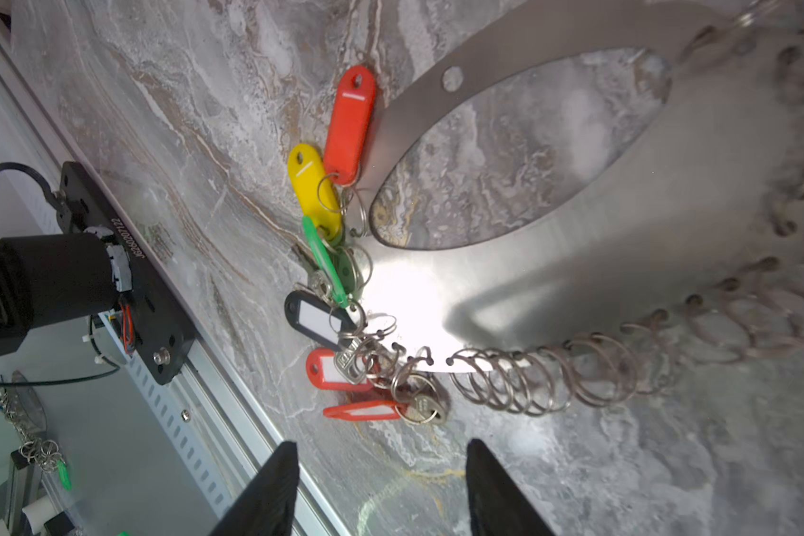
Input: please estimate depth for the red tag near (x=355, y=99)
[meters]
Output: Maybe 0.145 meters.
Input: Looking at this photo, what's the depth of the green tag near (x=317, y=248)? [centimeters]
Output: I'd say 15.9 centimeters.
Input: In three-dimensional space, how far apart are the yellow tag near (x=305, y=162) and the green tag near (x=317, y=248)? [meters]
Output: About 0.043 meters.
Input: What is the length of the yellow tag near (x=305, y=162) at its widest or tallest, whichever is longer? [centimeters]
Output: Roughly 5.0 centimeters at its longest.
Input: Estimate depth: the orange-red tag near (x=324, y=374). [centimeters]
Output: It's about 18.5 centimeters away.
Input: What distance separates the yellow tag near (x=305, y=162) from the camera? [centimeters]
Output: The depth is 16.5 centimeters.
